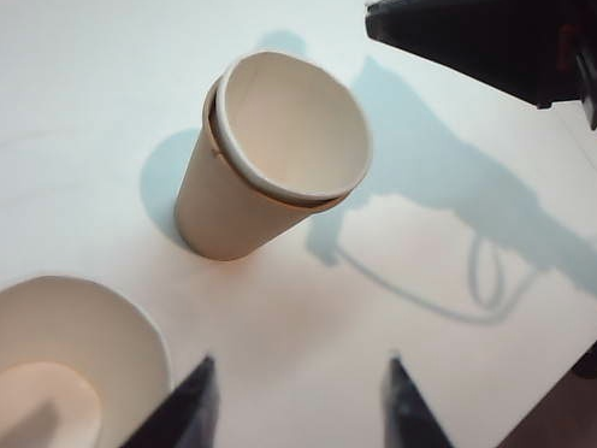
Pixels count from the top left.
To line up with the white cup at x=64, y=363, the gripper must shift left.
